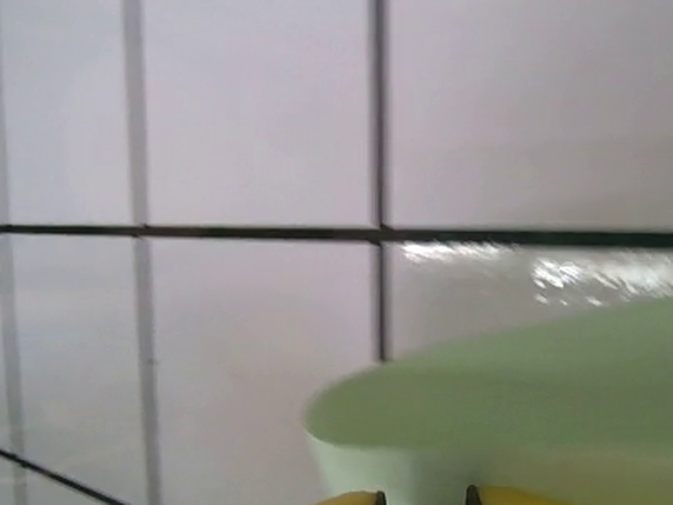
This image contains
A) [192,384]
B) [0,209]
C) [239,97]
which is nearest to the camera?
[239,97]

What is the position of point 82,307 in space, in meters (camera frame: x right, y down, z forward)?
(-0.093, 0.021, 0.253)

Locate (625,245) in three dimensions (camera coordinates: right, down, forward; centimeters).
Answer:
(5.5, -0.1, 12.1)

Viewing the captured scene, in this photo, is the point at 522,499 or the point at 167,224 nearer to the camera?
the point at 522,499

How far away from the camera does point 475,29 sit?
5.50 inches

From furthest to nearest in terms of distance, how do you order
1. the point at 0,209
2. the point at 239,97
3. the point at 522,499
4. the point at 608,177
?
the point at 0,209 → the point at 239,97 → the point at 608,177 → the point at 522,499

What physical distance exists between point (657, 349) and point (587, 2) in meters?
0.067

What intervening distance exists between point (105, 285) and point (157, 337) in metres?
0.033

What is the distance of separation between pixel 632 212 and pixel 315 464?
107 mm

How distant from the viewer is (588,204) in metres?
0.125

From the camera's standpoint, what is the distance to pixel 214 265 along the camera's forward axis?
202 millimetres

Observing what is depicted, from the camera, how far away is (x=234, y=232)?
0.195 metres

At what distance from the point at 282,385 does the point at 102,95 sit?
0.122 metres

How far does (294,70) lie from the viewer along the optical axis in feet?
0.576

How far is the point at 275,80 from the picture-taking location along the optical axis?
18.0 cm

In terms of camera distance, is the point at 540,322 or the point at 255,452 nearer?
the point at 540,322

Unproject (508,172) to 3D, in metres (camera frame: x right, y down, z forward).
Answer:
(0.036, -0.017, 0.136)

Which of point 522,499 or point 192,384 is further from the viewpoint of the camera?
point 192,384

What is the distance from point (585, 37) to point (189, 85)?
122 mm

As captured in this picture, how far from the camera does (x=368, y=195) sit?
0.529ft

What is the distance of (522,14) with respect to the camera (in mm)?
132

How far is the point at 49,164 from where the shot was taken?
0.263 metres

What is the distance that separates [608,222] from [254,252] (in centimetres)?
10.1
